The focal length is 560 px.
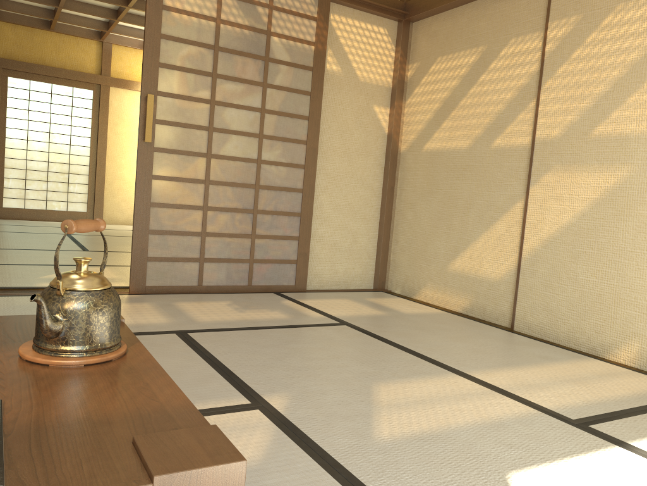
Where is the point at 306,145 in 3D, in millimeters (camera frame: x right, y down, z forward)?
(-126, -733, 4205)

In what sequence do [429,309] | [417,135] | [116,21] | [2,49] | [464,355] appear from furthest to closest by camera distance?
1. [2,49]
2. [116,21]
3. [417,135]
4. [429,309]
5. [464,355]

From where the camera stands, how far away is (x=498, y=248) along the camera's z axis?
12.3ft

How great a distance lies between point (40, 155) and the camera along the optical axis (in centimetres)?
867

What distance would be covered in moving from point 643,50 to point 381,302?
2258 millimetres

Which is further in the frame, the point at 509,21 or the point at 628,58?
the point at 509,21

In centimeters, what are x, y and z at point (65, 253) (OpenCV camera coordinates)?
(-244, 10, 529)

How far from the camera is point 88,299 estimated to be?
46.1 inches

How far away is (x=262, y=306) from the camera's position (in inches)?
142

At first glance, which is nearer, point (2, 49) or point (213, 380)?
point (213, 380)

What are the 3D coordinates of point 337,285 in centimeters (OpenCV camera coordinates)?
(12, 35, 461)

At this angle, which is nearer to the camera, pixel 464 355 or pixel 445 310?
pixel 464 355

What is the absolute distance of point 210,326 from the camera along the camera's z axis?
2974 millimetres

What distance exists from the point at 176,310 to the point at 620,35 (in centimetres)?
291

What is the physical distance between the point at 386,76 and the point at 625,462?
357 cm

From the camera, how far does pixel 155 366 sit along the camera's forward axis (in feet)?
3.90

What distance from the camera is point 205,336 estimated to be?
2.75 metres

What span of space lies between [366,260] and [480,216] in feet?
3.78

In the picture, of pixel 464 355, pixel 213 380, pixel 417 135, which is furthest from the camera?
pixel 417 135

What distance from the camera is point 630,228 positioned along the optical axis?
2.96m

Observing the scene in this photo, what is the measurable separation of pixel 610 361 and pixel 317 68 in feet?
9.04

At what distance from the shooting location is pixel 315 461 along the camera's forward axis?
5.09 ft

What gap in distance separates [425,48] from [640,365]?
2.82 metres
